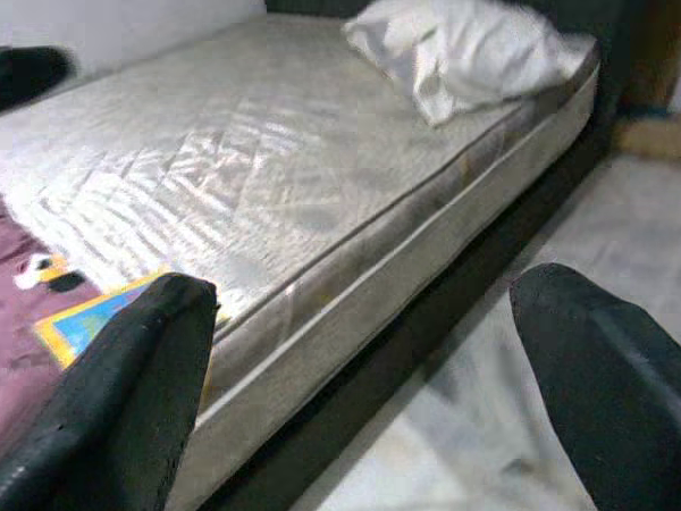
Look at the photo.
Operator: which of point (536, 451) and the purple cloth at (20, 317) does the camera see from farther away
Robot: Of point (536, 451) and the purple cloth at (20, 317), the one with the larger depth is point (536, 451).
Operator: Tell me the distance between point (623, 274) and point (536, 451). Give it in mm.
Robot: The Euclidean distance from point (623, 274) to point (536, 451) measures 466mm.
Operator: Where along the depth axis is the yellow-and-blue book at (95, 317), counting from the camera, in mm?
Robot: The range from the camera to the yellow-and-blue book at (95, 317) is 587mm.
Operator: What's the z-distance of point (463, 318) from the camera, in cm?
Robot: The camera sees point (463, 318) at a depth of 99.1cm.
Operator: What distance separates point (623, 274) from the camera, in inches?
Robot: The camera is separated from point (623, 274) by 39.3in.
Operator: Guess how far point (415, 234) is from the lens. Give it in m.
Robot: Along the camera's viewing axis, point (415, 234) is 0.739m out.
